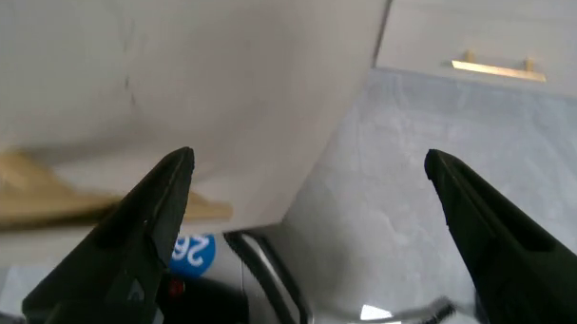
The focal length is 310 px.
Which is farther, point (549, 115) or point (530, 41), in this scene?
point (549, 115)

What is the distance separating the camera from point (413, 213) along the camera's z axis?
2.465 ft

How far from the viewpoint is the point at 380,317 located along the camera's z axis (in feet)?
2.377

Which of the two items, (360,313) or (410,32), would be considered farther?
(360,313)

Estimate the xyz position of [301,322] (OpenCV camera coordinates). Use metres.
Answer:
(0.023, 0.281, 0.538)

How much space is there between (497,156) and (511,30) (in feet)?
1.274

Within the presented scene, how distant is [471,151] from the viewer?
753 mm

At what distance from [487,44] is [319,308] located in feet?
2.114

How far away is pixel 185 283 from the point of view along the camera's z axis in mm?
543

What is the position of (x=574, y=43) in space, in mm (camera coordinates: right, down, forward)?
(410, -171, 444)

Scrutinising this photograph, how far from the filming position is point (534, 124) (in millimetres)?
737

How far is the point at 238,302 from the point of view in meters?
0.542

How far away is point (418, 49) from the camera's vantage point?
1.801 ft

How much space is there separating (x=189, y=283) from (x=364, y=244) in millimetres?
416

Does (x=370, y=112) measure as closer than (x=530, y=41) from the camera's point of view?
No

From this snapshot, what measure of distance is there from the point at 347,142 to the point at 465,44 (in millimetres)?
354

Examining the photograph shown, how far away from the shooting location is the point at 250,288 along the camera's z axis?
54.4cm

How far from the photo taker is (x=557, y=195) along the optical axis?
28.11 inches

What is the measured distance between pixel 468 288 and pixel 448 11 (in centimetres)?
60.5

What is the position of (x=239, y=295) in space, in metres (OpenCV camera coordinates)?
(-0.087, 0.235, 0.544)

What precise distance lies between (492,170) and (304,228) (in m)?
0.475
